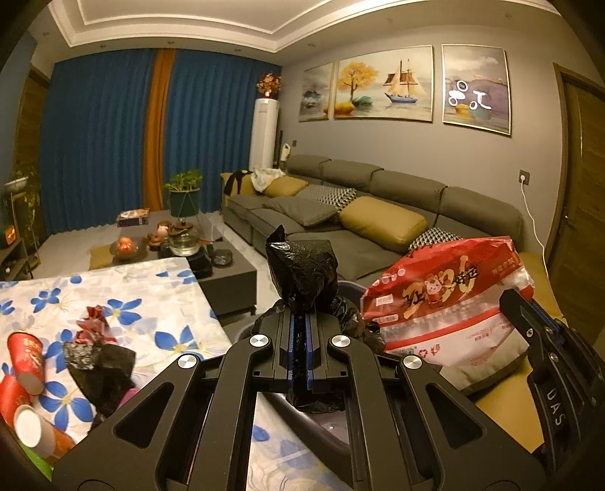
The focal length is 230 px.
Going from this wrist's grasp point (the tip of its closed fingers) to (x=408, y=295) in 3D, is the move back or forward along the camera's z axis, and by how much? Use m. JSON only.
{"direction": "forward", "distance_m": 0.052}

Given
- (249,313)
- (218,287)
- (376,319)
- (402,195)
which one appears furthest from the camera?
(402,195)

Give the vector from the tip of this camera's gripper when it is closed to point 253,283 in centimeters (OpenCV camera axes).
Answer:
(-21.4, 15.7, 89.3)

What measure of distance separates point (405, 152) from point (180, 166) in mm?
2689

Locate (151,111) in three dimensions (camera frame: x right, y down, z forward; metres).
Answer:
(-1.908, -1.656, 2.143)

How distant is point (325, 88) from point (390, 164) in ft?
4.357

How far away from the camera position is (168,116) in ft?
7.600

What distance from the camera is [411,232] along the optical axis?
1362 mm

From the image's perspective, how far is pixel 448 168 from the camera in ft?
4.809

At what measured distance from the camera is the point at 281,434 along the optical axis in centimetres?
18.4

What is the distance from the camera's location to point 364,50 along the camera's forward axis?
1770 mm

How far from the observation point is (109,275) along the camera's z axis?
0.397 meters

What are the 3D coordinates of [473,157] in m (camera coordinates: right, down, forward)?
(1.294, -0.624, 1.275)

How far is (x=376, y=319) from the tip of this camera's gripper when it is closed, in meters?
0.103

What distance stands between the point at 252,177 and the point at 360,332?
2.709 metres

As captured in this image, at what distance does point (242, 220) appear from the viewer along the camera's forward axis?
2.210 m

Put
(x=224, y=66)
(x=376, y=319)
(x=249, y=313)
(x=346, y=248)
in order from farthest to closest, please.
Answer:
(x=224, y=66) > (x=346, y=248) > (x=249, y=313) > (x=376, y=319)

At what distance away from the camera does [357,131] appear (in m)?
2.128

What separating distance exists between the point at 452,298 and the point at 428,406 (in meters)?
0.134

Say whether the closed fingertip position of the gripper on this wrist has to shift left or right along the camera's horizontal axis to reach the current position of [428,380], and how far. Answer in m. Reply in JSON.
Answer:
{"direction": "right", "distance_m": 0.041}

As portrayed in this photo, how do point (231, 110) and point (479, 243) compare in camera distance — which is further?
point (231, 110)

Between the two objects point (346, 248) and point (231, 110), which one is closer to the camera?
point (346, 248)

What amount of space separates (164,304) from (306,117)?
115.72 inches

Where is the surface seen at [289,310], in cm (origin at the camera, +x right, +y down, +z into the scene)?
(-0.5, 3.2, 10.1)

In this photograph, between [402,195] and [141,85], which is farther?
[141,85]

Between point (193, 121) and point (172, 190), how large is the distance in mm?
2078

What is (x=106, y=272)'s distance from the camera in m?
0.404
